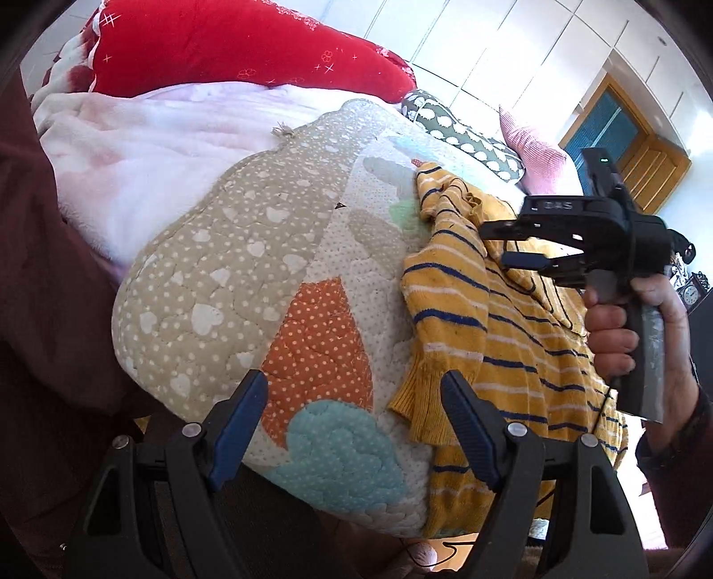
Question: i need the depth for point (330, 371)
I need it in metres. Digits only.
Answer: 0.146

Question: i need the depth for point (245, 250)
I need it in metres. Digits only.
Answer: 0.161

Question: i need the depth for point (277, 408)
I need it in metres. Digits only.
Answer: 0.129

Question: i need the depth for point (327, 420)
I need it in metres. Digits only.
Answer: 0.135

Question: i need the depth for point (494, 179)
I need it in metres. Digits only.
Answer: 0.607

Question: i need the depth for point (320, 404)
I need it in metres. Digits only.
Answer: 0.137

